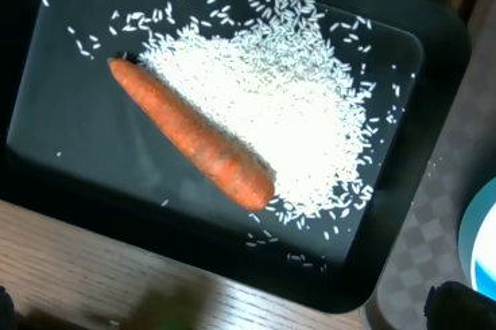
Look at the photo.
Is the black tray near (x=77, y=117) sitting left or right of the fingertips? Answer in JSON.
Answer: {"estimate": "left"}
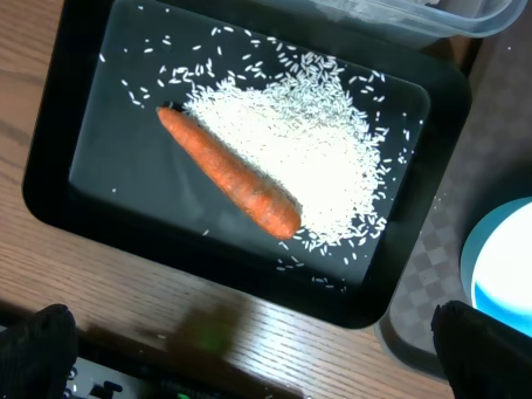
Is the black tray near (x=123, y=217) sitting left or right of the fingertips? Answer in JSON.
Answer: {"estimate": "left"}
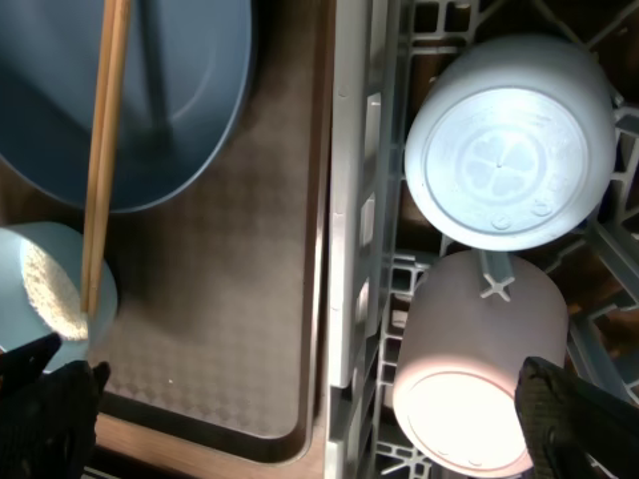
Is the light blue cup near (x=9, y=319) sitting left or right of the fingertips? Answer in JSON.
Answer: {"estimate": "left"}
